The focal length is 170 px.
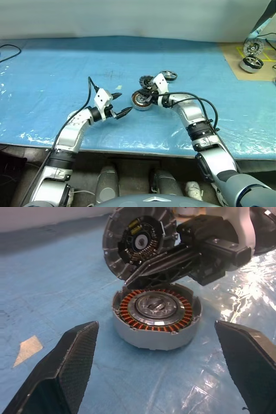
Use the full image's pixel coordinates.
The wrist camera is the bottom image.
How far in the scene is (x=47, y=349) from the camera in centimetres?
16.7

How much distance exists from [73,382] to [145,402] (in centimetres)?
8.1

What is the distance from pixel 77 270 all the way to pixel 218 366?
262 millimetres

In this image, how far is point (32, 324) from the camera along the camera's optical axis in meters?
0.19

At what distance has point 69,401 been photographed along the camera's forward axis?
0.213ft

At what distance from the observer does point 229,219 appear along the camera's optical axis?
0.458 ft

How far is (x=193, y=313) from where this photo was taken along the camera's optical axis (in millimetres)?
171

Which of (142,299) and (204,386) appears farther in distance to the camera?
(142,299)

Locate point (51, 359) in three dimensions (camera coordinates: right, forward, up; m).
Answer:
(-0.034, 0.065, -0.019)

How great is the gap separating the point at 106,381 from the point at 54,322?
10.1cm

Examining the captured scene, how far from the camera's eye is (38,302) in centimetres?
22.7

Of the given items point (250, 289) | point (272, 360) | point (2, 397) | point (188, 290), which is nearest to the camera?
point (272, 360)

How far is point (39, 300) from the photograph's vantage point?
0.756ft

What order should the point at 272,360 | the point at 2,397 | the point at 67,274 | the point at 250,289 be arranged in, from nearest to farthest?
the point at 272,360 → the point at 2,397 → the point at 250,289 → the point at 67,274

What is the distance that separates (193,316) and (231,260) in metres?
0.06

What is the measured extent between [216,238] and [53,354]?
14.8 centimetres

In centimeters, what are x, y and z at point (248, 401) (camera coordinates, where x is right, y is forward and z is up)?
(4.8, 7.3, -3.9)

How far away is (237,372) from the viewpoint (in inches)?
3.20

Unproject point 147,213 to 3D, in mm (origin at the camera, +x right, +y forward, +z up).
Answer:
(9, 157, 92)

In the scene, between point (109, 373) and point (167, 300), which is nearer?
point (109, 373)

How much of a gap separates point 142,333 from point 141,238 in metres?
0.10

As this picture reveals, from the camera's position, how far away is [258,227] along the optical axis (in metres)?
0.14

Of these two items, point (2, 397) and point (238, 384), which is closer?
point (238, 384)
